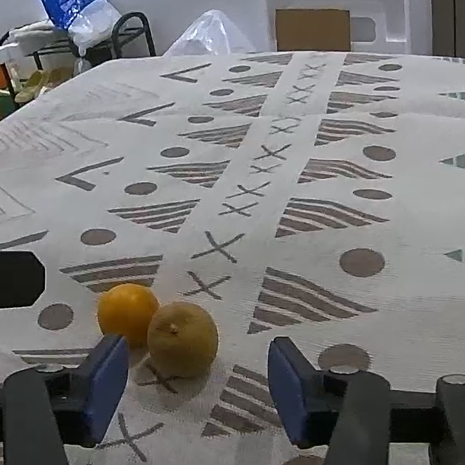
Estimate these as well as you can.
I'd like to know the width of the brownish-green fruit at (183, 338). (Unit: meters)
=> Maybe 0.025 m.
